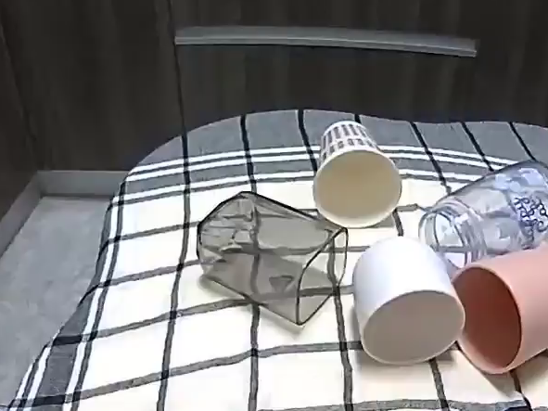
Is the measured width of the white cup at (x=409, y=314) above 4 centimeters? Yes or no?
Answer: Yes.
Consider the white cup at (x=409, y=314). Is the pink cup at (x=523, y=301) to its right or its left in the image?
Answer: Right.
